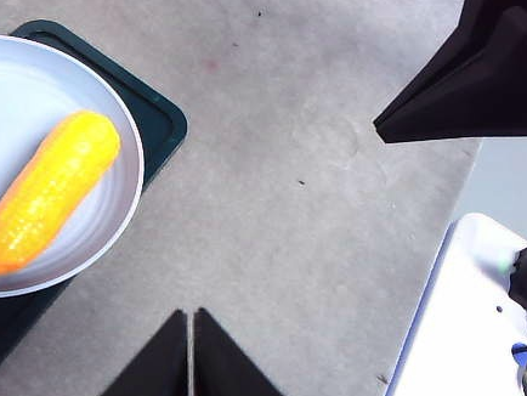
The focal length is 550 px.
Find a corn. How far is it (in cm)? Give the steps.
Location: (75, 154)
Edge pixels: (17, 176), (68, 216)
Apparent size = √((68 − 17)² + (216 − 176)²) = 65 px
True size ≈ 4.4 cm
Distance = focal length × true size ÷ apparent size = 550 × 4.4 ÷ 65 = 37.2 cm
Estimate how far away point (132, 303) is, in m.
0.384
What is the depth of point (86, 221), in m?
0.394
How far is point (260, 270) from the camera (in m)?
0.423
